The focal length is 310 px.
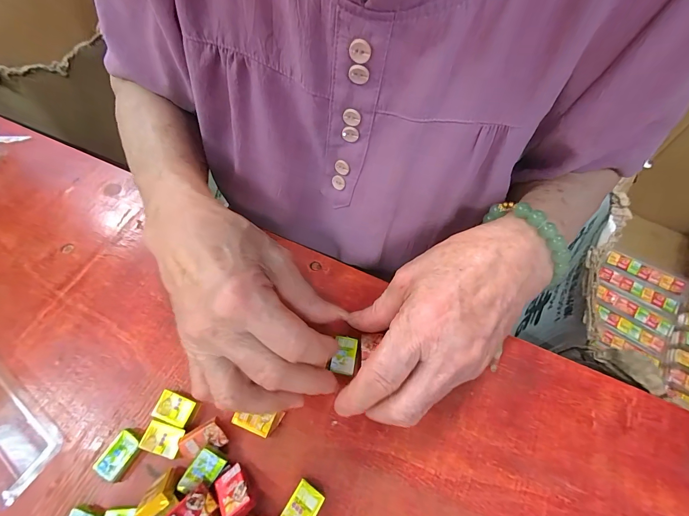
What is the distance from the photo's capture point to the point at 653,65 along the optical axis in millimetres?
172

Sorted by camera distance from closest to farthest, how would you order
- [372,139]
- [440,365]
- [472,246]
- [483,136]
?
[440,365]
[472,246]
[483,136]
[372,139]

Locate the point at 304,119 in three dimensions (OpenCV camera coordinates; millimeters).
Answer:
(-29, -102, 227)

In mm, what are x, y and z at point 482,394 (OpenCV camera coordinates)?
(92, 90, 206)

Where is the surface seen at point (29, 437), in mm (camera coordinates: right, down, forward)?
(-212, 120, 209)

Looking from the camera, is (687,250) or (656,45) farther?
(687,250)

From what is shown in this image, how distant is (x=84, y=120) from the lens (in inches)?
23.74

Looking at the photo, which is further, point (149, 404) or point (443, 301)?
point (149, 404)

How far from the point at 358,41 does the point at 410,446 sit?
9.54 inches

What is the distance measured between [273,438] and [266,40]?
0.831 ft

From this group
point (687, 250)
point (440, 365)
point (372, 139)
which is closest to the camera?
point (440, 365)

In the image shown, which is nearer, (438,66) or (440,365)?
(440,365)

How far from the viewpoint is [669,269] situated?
2.032ft

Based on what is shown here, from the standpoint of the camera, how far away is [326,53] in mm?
189

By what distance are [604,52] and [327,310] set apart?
223mm

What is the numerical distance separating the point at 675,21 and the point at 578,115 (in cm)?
5.4

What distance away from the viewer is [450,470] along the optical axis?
18.6cm

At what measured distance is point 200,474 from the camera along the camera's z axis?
18.2cm

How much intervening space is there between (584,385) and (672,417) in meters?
0.048

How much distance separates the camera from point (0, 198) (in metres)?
0.319

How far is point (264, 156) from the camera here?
0.807 ft

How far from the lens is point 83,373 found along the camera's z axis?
228mm

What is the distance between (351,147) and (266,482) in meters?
0.232
